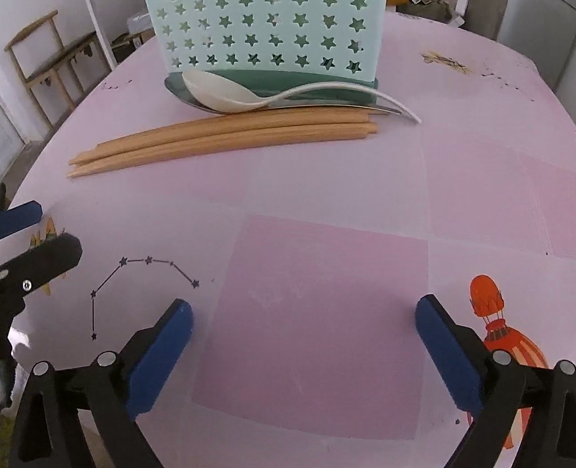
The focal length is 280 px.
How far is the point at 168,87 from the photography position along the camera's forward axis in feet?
0.646

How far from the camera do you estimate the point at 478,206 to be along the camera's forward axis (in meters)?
0.138

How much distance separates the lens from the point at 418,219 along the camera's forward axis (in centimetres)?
13.7

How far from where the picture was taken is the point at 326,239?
0.445 feet

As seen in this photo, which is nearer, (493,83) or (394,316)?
(394,316)

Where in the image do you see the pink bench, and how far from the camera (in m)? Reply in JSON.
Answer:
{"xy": [506, 180], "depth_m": 0.146}

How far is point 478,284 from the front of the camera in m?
0.115

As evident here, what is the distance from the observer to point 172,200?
155mm

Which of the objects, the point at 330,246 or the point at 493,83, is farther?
the point at 493,83

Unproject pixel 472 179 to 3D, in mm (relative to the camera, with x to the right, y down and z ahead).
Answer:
(120, -35, 148)

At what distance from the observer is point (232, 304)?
0.123 m

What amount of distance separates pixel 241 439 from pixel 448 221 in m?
0.151

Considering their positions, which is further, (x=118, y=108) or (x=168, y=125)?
(x=118, y=108)

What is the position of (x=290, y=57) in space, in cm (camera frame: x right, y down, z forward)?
(0.0, -12.3, 16.4)

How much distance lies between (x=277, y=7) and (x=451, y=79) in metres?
0.192

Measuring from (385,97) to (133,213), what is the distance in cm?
18.6

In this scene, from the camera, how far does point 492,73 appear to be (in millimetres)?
226

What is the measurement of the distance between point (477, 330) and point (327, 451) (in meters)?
0.088
